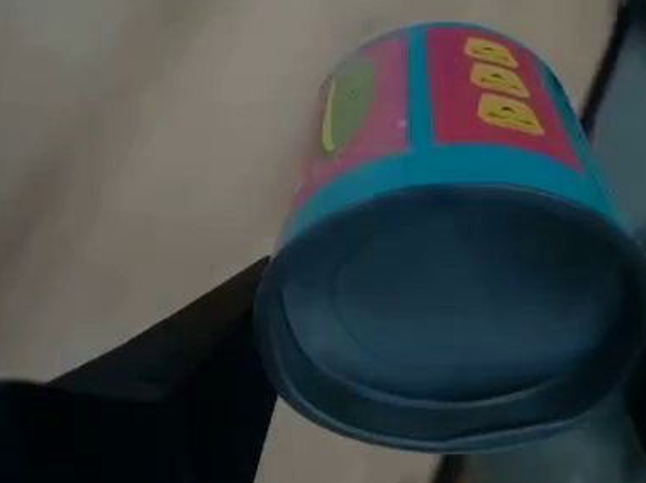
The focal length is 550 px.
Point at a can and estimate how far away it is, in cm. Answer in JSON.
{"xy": [450, 224], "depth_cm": 8.5}
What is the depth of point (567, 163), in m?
0.081
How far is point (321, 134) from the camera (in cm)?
9.4
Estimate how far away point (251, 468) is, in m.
0.085
